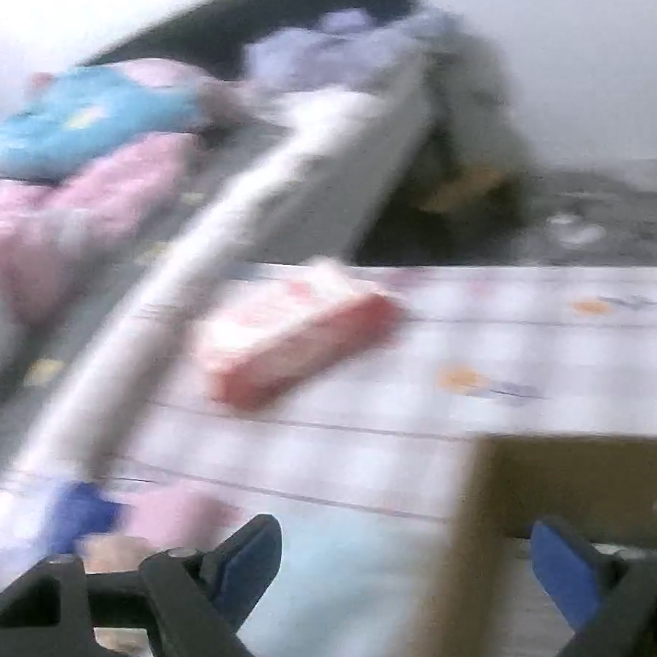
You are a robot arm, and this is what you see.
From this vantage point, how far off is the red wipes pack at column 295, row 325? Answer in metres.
0.493 m
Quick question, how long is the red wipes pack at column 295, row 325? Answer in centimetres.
18.2 cm
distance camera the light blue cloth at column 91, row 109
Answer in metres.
1.004 m
